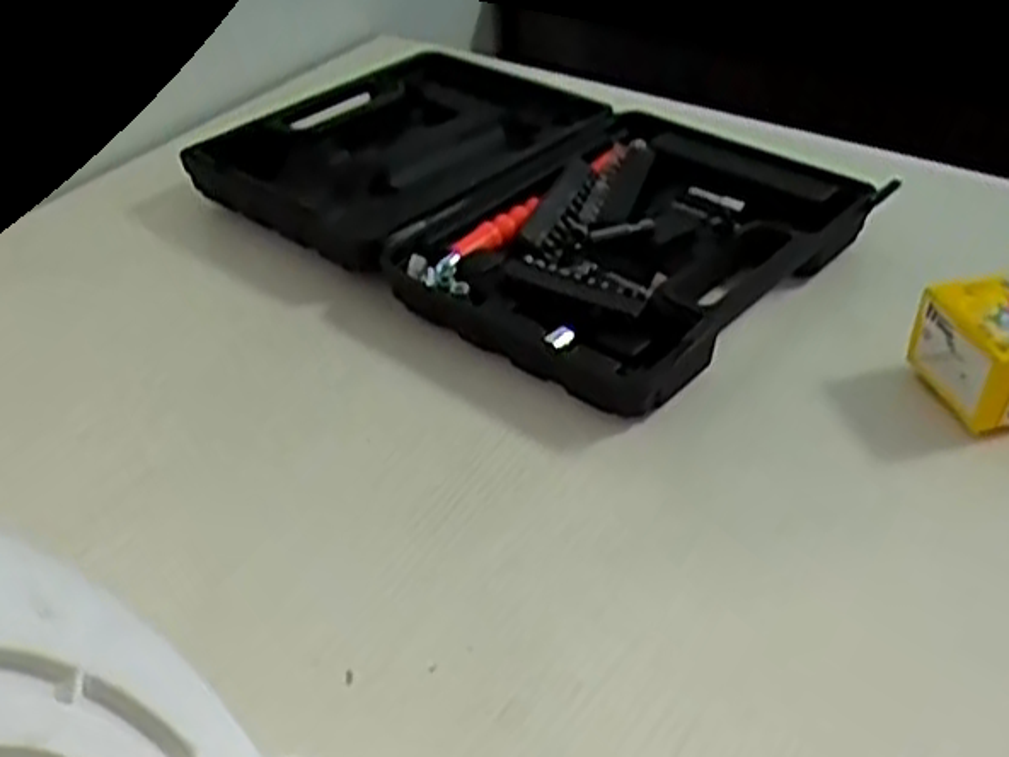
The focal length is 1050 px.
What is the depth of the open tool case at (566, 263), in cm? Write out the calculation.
Edges: (180, 155), (895, 186)
Physical size ≈ 40.4 cm
Size in the image = √((895 − 180)² + (186 − 155)²) = 716 px
Distance from the camera = focal length × physical size ÷ size in the image = 1050 × 40.4 ÷ 716 = 59.2 cm
